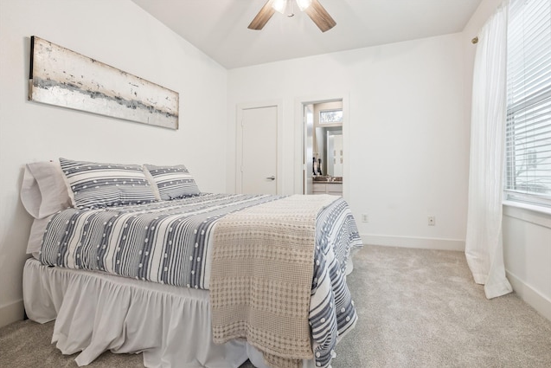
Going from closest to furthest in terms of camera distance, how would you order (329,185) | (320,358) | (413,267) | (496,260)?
(320,358), (496,260), (413,267), (329,185)

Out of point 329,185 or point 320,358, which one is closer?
point 320,358

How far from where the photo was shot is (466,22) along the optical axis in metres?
2.86

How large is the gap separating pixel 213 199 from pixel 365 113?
2359 millimetres

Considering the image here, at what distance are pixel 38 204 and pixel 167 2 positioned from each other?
2.17 metres

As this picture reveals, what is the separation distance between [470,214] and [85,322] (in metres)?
3.12

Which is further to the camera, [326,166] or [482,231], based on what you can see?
[326,166]

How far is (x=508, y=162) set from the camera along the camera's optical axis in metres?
2.19

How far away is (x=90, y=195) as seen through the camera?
67.3 inches

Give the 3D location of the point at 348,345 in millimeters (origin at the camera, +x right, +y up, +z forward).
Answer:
(387, -857, 1373)

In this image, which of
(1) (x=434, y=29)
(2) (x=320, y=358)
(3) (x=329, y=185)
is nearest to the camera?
(2) (x=320, y=358)

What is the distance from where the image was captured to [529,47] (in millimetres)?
1872

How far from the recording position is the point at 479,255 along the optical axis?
2263mm

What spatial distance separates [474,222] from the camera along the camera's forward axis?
239cm

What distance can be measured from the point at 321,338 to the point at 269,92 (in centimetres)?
360

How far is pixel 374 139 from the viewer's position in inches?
135

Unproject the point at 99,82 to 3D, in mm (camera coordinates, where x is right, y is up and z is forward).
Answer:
(-1504, 863, 2188)

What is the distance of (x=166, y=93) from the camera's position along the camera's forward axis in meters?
2.91

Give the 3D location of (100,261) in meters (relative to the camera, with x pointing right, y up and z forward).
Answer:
(-0.95, -0.42, 1.39)

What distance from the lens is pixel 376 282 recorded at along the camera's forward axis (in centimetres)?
218

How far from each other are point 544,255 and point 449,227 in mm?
1516

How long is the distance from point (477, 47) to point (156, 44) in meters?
3.26

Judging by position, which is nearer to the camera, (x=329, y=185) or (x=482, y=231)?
(x=482, y=231)
